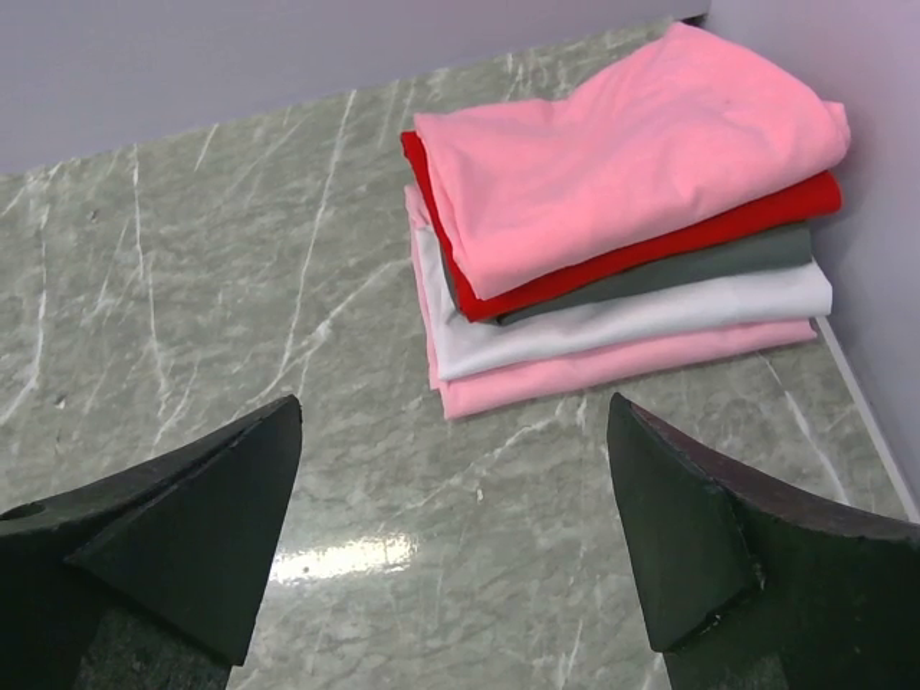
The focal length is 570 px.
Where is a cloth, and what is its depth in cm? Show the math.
Pixel: (692, 128)
Endpoints: (439, 210), (801, 83)
Size in pixels = √((801 - 439)² + (210 - 83)²) = 384 px
Actual size ≈ 24.3 cm
Distance = focal length · actual size / size in pixels = 570 · 24.3 / 384 = 36.1 cm
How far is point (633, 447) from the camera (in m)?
0.126
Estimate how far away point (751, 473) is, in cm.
9.5
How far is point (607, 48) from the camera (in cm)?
54.5
